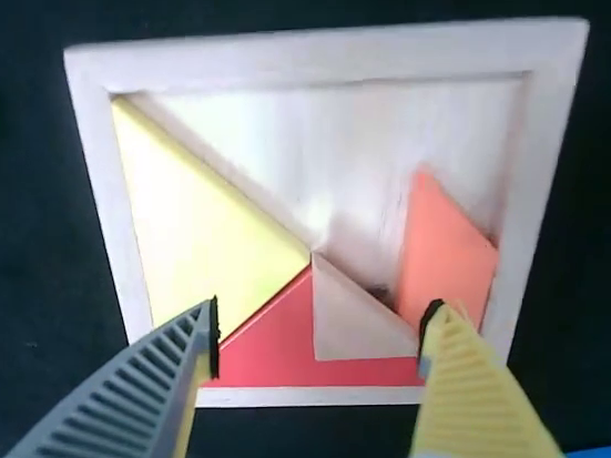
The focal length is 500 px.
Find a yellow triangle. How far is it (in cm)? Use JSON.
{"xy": [195, 234], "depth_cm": 15.8}
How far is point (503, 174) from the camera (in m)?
0.148
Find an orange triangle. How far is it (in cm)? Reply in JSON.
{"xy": [445, 256], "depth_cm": 15.6}
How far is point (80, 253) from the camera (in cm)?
16.2
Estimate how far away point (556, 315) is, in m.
0.173
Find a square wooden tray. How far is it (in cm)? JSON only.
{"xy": [323, 54], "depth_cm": 13.3}
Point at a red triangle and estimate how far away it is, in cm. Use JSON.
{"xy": [273, 350], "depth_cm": 17.3}
